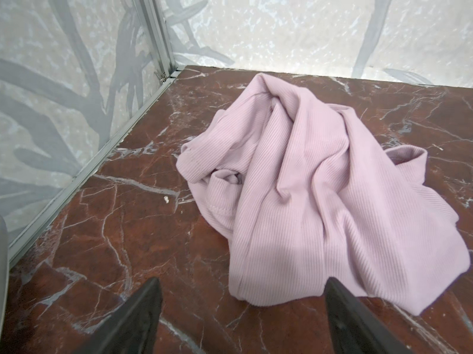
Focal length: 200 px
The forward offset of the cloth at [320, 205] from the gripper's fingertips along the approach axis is 5.8 centimetres.
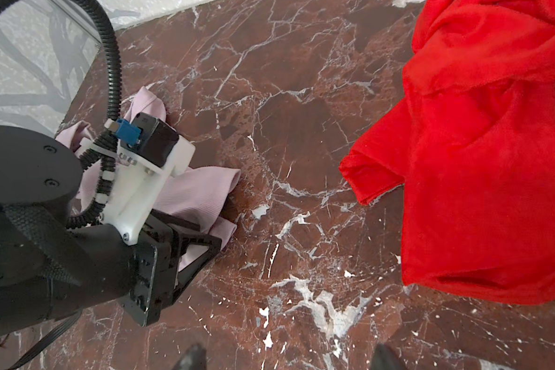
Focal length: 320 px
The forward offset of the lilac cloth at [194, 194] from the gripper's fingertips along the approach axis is 25.6 centimetres.
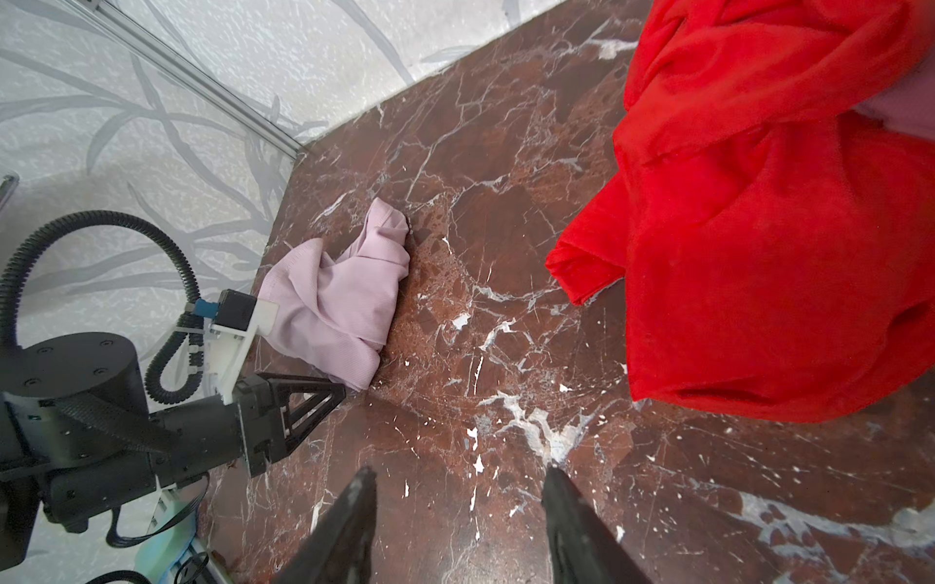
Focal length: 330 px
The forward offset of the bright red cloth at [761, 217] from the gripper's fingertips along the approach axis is 9.5 centimetres.
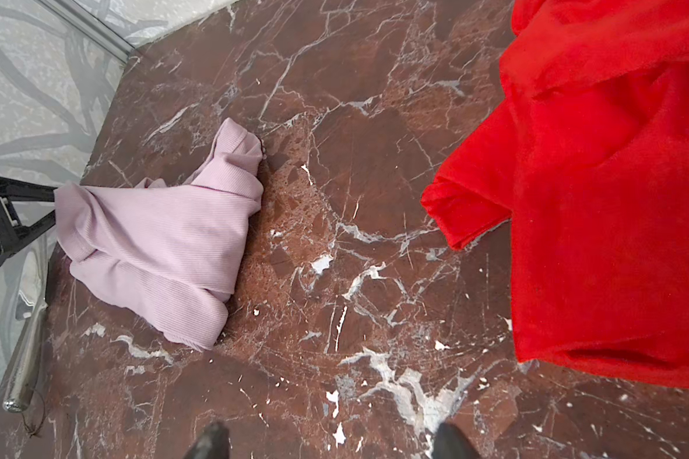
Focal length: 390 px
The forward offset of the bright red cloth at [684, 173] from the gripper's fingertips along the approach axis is 9.8 centimetres.
